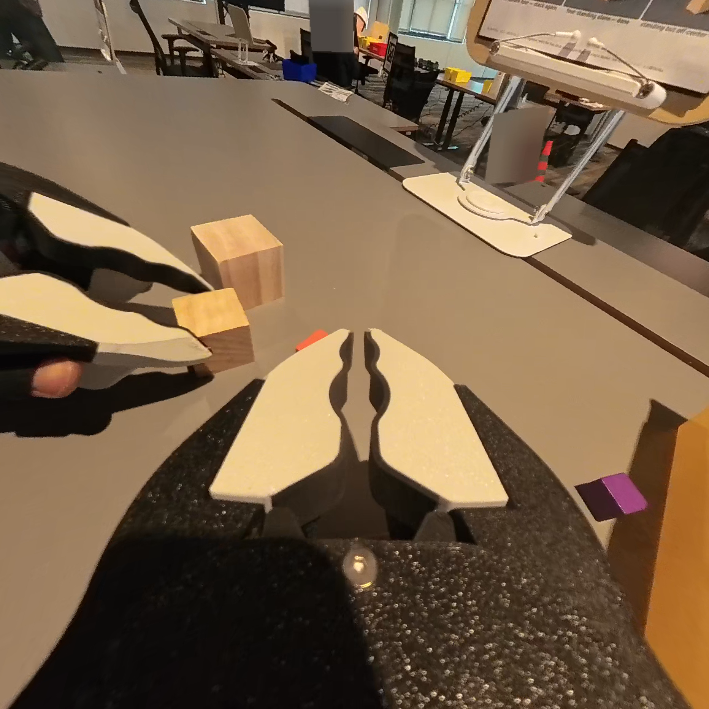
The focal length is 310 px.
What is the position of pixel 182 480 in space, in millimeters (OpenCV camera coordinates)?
(-36, 27, 66)

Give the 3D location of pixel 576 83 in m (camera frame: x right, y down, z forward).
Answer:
(0.255, -0.309, 0.343)

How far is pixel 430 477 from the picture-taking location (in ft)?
0.217

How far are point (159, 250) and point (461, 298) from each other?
25.6cm

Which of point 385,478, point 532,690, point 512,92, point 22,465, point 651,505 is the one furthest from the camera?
point 512,92

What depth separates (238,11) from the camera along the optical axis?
8.903 feet

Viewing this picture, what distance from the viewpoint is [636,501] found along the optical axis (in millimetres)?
173

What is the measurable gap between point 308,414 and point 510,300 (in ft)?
0.986

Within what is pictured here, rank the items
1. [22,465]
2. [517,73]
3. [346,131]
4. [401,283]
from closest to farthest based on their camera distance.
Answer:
[22,465]
[401,283]
[517,73]
[346,131]

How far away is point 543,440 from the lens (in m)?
0.214

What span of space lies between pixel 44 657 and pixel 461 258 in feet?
1.343

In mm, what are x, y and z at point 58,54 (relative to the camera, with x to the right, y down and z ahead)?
(-2293, -2332, 2392)

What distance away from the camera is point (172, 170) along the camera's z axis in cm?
38.9

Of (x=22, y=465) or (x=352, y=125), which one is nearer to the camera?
(x=22, y=465)

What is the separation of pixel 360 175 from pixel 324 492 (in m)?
0.502

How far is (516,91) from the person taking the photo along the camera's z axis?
425 millimetres

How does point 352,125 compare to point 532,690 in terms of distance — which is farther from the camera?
point 352,125

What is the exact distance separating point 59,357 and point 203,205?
0.271 m

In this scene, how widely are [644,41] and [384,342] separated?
464 millimetres

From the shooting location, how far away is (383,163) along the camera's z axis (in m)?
0.513

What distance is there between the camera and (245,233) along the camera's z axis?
235mm

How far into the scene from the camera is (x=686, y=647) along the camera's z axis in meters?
0.128

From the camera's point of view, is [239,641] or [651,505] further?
[651,505]
